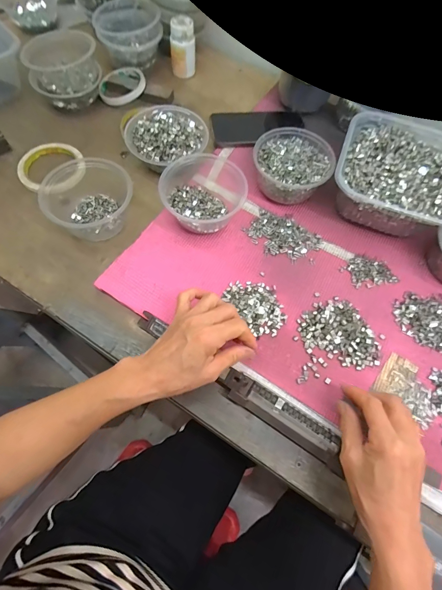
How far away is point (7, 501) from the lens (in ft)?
2.47

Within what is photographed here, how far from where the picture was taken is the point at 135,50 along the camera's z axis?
1.846ft

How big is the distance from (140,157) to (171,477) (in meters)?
0.52

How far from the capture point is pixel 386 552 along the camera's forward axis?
26.1 centimetres

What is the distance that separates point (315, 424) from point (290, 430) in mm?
29

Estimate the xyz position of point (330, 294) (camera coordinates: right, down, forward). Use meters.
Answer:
(0.147, -0.001, 0.427)

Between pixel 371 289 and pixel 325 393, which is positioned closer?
pixel 325 393

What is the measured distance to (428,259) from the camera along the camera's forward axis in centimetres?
45.2

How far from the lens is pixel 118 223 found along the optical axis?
1.512 feet

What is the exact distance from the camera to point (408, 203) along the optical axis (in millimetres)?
407

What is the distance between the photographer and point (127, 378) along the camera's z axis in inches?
12.38

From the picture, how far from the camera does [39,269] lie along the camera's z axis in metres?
0.43

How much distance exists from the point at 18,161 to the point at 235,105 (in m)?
0.39

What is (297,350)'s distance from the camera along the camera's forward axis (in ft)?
1.29

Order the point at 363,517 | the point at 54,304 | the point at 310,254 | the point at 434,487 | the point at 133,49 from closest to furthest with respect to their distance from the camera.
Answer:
the point at 363,517 → the point at 434,487 → the point at 54,304 → the point at 310,254 → the point at 133,49

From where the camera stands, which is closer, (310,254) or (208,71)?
(310,254)

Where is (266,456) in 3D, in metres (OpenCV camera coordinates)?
(0.050, 0.178, 0.352)

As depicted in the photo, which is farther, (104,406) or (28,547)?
(28,547)

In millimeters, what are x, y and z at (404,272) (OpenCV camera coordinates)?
(260, -32, 449)

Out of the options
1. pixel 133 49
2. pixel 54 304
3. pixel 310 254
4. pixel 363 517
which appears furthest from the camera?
pixel 133 49

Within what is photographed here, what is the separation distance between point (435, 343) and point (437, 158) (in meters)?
0.27

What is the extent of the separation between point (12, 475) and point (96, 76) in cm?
58.4

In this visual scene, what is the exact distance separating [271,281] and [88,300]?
24.6 cm
